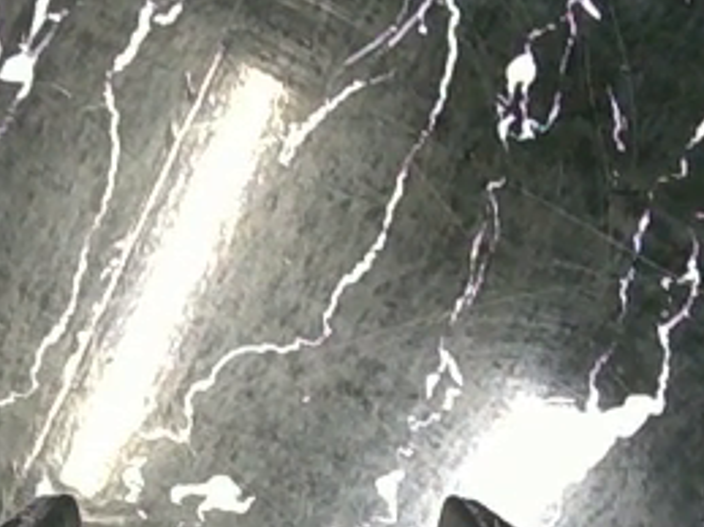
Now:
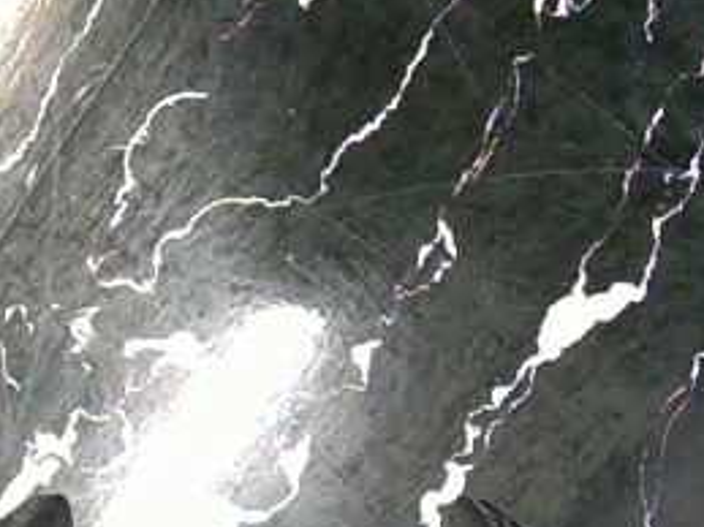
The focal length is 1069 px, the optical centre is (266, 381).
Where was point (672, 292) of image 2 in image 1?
[693, 400]
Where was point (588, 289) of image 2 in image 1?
[602, 404]
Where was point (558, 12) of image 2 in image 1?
[523, 134]
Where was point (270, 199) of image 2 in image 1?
[280, 345]
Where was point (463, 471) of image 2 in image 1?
out of view
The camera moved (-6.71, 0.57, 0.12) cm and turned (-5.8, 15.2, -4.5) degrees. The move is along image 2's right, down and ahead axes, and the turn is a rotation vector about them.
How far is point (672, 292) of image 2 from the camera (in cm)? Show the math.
In image 1: (693, 400)
Lens distortion: small
Without the rotation = (693, 400) rotated by (5.8, -15.2, 4.5) degrees = (391, 314)
Parallax in x = 391 - 672 = -281 px
Pixels from centre = 391 - 266 = 125 px
Depth = (focal length · move right - pixels from centre · move ahead) / parallax = (1069 · (-6.71) - 125 · 0.12) / (-281) = (-7172.99 - 15) / (-281) = -7187.99 / (-281) = 25.6 cm
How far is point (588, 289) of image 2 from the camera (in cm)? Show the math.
In image 1: (602, 404)
Lens distortion: small
Without the rotation = (602, 404) rotated by (5.8, -15.2, 4.5) degrees = (310, 311)
Parallax in x = 310 - 588 = -278 px
Pixels from centre = 310 - 266 = 44 px
Depth = (focal length · move right - pixels from centre · move ahead) / parallax = (1069 · (-6.71) - 44 · 0.12) / (-278) = (-7172.99 - 5.28) / (-278) = -7178.27 / (-278) = 25.8 cm
